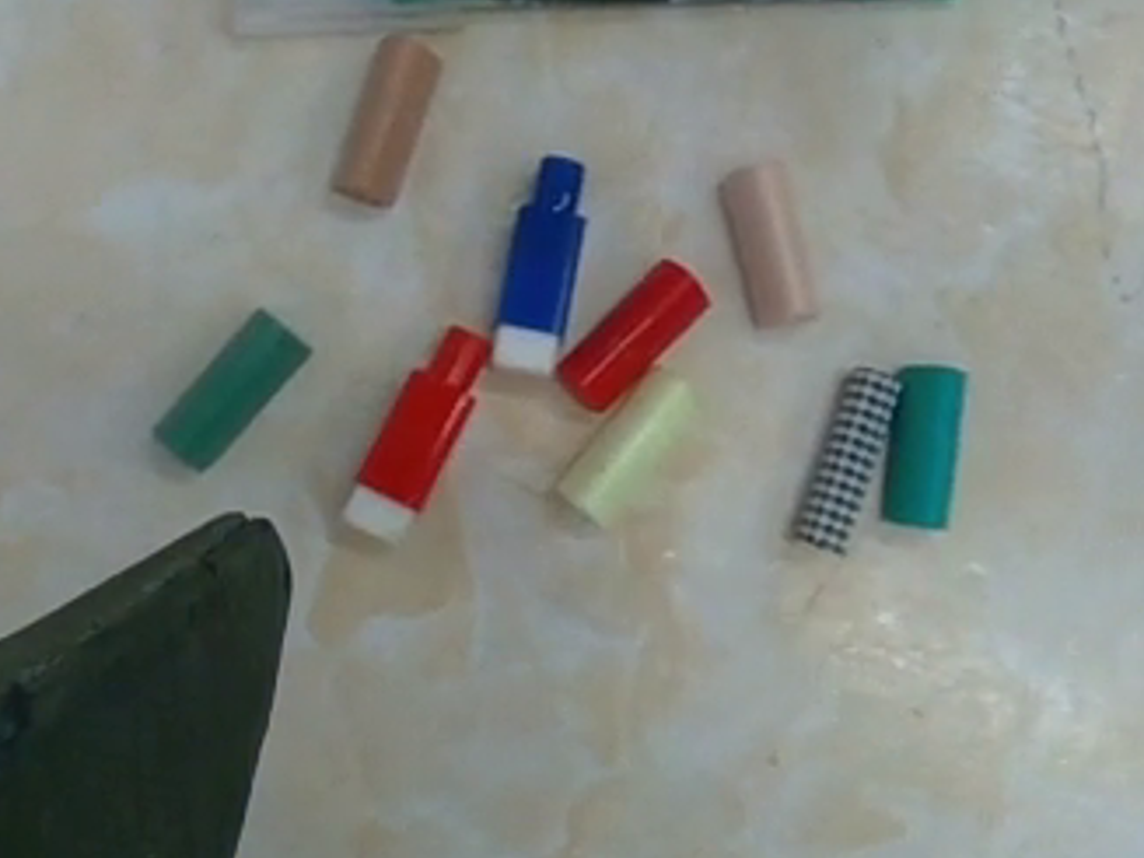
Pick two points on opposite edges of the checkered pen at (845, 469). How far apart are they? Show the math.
Physical span ≈ 3.5 cm
Edges: (820, 549), (879, 369)
Span in the image = √((879 − 820)² + (549 − 369)²) = 189 px
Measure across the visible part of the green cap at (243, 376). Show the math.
Physical span ≈ 3.0 cm
Edges: (174, 455), (286, 329)
Span in the image = √((286 − 174)² + (455 − 329)²) = 169 px
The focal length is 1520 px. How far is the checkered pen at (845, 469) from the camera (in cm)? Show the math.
Distance from the camera = focal length × physical span ÷ span in the image = 1520 × 3.5 ÷ 189 = 28.1 cm
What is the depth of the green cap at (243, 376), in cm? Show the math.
Distance from the camera = focal length × physical span ÷ span in the image = 1520 × 3.0 ÷ 169 = 27.0 cm
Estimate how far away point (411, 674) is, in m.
0.278
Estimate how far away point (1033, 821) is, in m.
0.286
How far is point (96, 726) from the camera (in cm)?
10.5
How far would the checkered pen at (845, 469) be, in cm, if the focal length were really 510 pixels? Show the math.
Distance from the camera = focal length × physical span ÷ span in the image = 510 × 3.5 ÷ 189 = 9.4 cm
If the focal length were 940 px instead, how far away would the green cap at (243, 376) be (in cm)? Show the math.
Distance from the camera = focal length × physical span ÷ span in the image = 940 × 3.0 ÷ 169 = 16.7 cm
